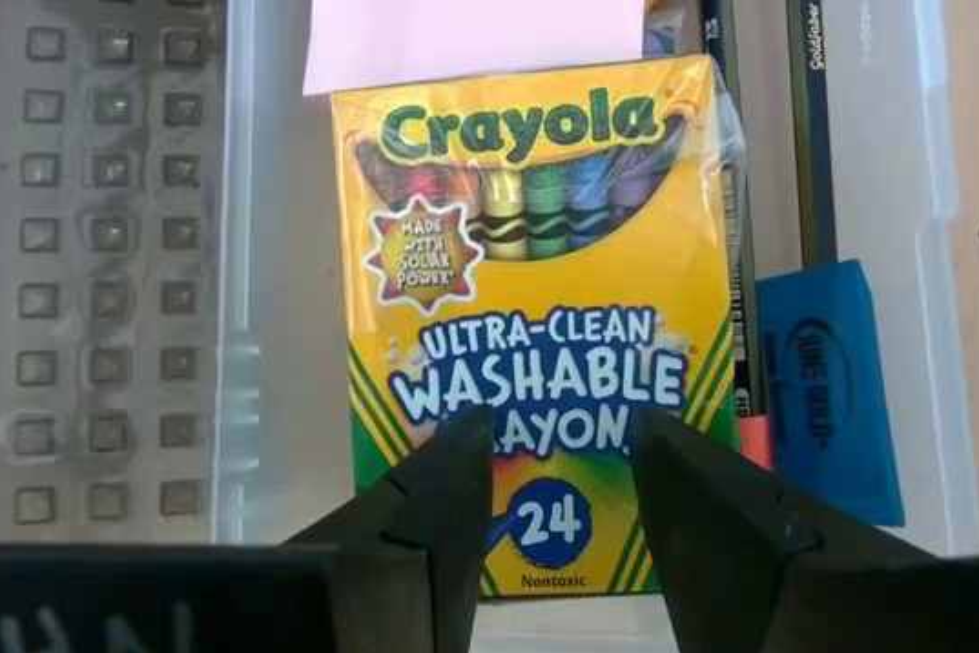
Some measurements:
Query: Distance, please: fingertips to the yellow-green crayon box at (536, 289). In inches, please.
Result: 1.1 in
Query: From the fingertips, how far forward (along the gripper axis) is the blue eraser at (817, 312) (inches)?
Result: 0.6 in
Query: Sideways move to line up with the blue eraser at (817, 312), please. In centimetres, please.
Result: Right: 5.0 cm
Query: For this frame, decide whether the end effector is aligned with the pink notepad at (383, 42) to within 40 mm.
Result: No
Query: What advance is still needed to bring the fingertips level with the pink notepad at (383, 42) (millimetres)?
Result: 42 mm
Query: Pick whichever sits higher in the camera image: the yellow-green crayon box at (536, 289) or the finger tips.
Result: The yellow-green crayon box at (536, 289)
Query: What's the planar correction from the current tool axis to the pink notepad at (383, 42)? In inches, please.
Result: Left: 1.5 in, up: 2.8 in
